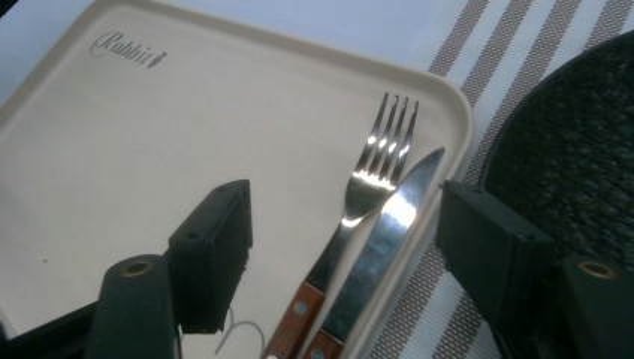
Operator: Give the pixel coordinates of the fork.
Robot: (x=377, y=159)
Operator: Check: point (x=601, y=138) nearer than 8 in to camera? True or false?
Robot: True
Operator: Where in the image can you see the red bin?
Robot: Not in this picture
